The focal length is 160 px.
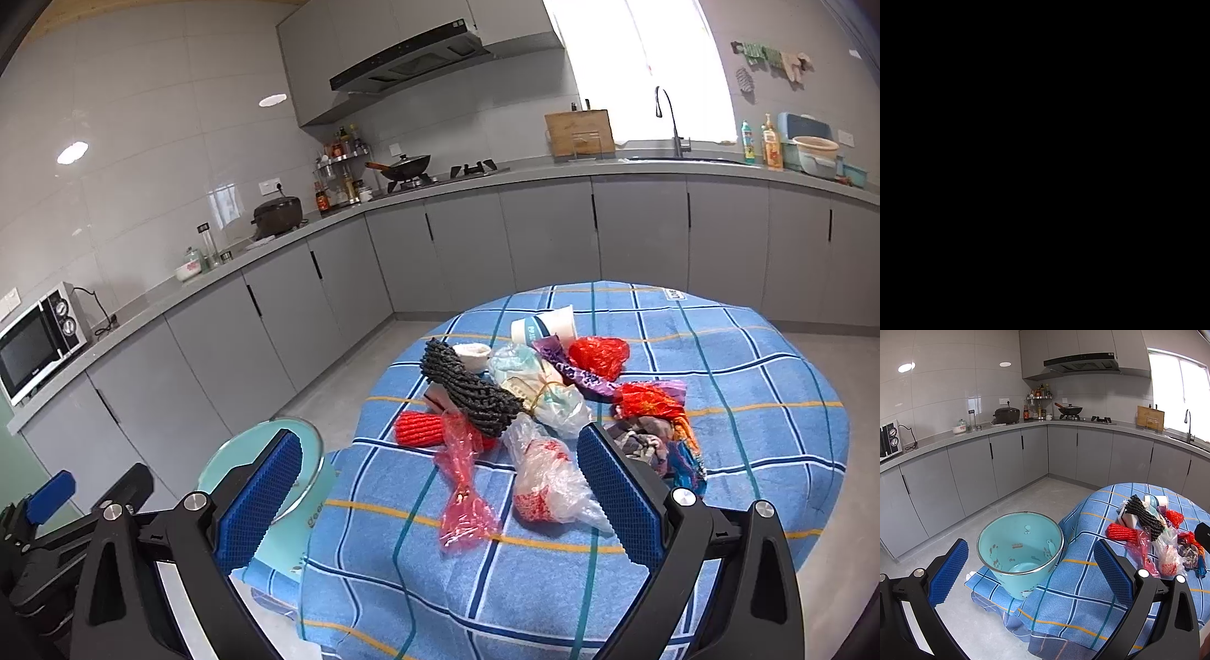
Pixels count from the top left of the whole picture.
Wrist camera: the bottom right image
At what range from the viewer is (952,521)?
3.775 ft

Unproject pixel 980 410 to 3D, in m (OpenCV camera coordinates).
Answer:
(-0.754, -1.025, 1.565)

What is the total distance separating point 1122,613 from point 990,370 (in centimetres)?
232.6

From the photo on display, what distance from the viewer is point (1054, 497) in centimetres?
171.9

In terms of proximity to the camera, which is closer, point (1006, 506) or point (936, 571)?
point (936, 571)

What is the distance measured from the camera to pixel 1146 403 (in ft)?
4.523

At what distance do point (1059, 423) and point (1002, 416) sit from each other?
0.648m

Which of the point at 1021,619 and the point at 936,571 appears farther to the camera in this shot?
the point at 1021,619

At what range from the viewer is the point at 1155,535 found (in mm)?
270

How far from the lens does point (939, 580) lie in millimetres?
61

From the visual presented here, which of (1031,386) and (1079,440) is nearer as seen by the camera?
(1079,440)

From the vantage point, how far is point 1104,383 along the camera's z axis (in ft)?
5.152

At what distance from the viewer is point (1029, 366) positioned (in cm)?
168.8

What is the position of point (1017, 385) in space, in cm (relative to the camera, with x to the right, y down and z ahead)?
(-36.6, -158.4, 184.0)

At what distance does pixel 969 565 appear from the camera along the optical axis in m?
0.921

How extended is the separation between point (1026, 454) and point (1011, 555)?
131.3 centimetres

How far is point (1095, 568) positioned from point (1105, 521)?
15.3 cm
